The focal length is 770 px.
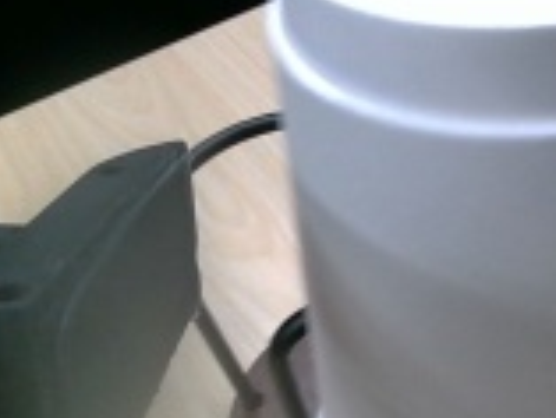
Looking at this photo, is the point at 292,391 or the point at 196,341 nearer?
the point at 292,391

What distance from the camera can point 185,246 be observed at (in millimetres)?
95

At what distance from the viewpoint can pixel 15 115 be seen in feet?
1.821

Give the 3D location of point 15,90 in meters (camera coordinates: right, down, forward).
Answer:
(-0.271, -0.128, 0.871)

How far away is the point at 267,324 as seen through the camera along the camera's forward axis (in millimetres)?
374

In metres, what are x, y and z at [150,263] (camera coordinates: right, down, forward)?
(-0.013, 0.006, 0.087)

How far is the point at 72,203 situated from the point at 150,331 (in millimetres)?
16

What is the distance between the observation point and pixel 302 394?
0.327 m

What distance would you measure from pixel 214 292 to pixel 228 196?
0.068m

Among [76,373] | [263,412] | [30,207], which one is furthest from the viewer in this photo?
[30,207]

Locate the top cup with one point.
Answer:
(532, 203)

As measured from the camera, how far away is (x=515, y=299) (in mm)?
92

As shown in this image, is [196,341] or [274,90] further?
[274,90]

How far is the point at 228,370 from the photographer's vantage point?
31.1 cm

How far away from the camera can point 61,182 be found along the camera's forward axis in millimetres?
490

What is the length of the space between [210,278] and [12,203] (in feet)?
0.493

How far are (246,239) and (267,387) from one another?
0.102m

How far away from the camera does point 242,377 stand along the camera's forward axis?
31.8 centimetres
